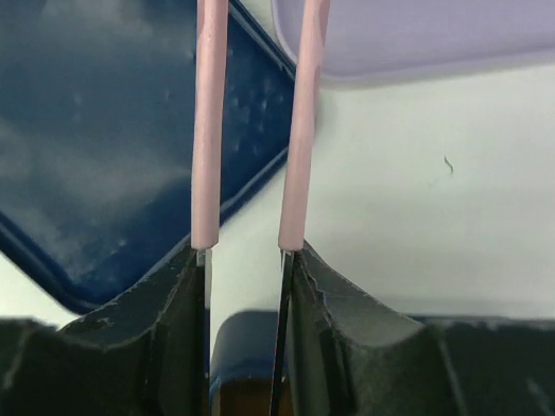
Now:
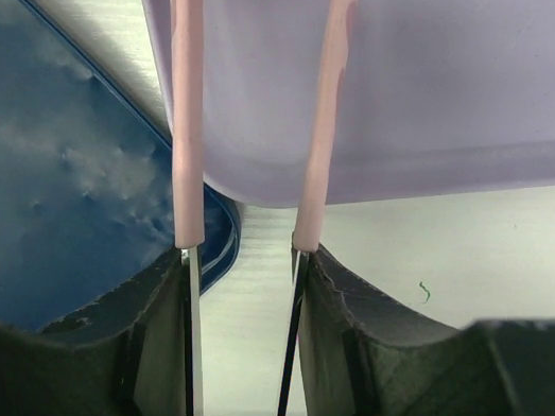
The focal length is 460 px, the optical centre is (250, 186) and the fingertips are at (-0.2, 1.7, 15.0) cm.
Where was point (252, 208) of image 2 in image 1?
[322, 93]
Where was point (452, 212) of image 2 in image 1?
[463, 95]
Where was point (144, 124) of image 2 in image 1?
[251, 32]
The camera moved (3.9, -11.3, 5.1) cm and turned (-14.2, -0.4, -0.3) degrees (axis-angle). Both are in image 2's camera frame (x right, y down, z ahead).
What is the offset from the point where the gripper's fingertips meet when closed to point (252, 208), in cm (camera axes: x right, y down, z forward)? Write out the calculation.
Same point in image 1: (322, 93)
Lens distortion: small
Corrected for the turn = (322, 93) rotated by (14.2, 0.4, 0.3) degrees = (333, -34)
Parallax in y = -34 − 208 = -242 px
Pixels from centre = -34 − 186 = -220 px
Depth = (focal length × move down − pixels from centre × move ahead) / parallax = (460 × (-11.3) − (-220) × 5.1) / (-242) = (-5198 − (-1122)) / (-242) = -4076 / (-242) = 16.8 cm
Right of the camera = (x − centre x) × depth / focal length = (252 − 250) × 16.8 / 460 = 0.1 cm
Down from the camera = (y − centre y) × depth / focal length = (208 − 186) × 16.8 / 460 = 0.8 cm
From the fingertips = (right, down, depth) − fingertips = (0.1, 0.8, 16.8) − (-0.2, 1.7, 15.0) = (0.3, -0.9, 1.8) cm
Between the fingers? no
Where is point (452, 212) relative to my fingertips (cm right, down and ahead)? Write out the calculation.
Same point in image 1: (463, 95)
Lens distortion: small
Corrected for the turn = (463, 95) rotated by (14.2, 0.4, 0.3) degrees = (486, -32)
Parallax in y = -32 − 212 = -244 px
Pixels from centre = -32 − 186 = -218 px
Depth = (focal length × move down − pixels from centre × move ahead) / parallax = (460 × (-11.3) − (-218) × 5.1) / (-244) = (-5198 − (-1111.8)) / (-244) = -4086.2 / (-244) = 16.7 cm
Right of the camera = (x − centre x) × depth / focal length = (452 − 250) × 16.7 / 460 = 7.3 cm
Down from the camera = (y − centre y) × depth / focal length = (212 − 186) × 16.7 / 460 = 0.9 cm
From the fingertips = (right, down, depth) − fingertips = (7.3, 0.9, 16.7) − (-0.2, 1.7, 15.0) = (7.5, -0.8, 1.7) cm
Between the fingers? no
